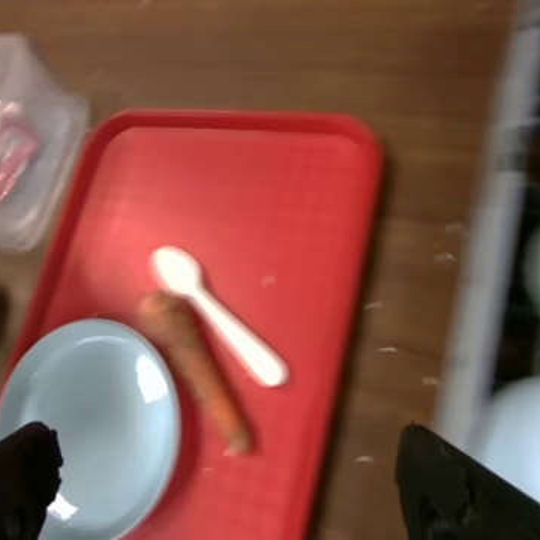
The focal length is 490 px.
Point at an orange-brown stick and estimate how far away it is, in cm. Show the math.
Location: (167, 321)
Opposite edges: (154, 293), (232, 452)
Span in pixels = √((232 - 154)² + (452 - 293)²) = 177 px
Physical span ≈ 13.9 cm
Distance = focal length · physical span / span in pixels = 490 · 13.9 / 177 = 38.5 cm
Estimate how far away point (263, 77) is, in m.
0.471
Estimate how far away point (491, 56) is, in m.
0.395
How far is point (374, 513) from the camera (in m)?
0.330
